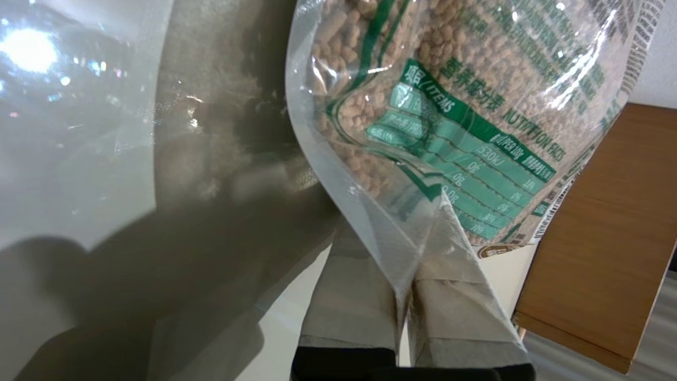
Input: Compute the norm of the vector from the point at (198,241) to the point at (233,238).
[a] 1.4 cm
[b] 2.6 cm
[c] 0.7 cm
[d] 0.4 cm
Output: [b] 2.6 cm
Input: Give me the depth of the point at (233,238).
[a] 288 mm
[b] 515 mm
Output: [a] 288 mm
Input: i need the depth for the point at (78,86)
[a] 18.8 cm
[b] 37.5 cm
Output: [a] 18.8 cm
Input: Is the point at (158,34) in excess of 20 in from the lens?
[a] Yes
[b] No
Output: [b] No
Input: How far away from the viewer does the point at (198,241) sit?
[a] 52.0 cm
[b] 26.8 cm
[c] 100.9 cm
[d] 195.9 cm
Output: [b] 26.8 cm
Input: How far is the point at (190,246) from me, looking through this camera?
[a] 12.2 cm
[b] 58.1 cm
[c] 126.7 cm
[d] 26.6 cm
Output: [d] 26.6 cm
